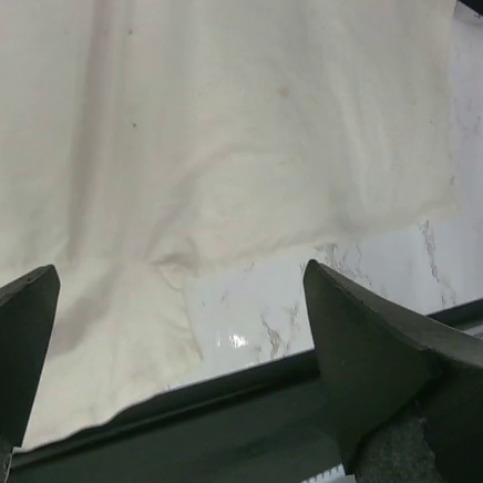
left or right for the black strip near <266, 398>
Right
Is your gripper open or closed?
Open
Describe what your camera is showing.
My dark gripper fingers are above a pale cloth spread over a white marble-patterned surface with a dark edge.
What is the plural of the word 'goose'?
Geese
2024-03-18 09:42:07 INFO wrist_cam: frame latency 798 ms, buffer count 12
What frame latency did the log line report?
The log reported a frame latency of 798 ms.
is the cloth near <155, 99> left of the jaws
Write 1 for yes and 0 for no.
1
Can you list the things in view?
I can see a cream-coloured cloth, a white marbled surface, a dark strip along its edge, and my two dark gripper fingers.
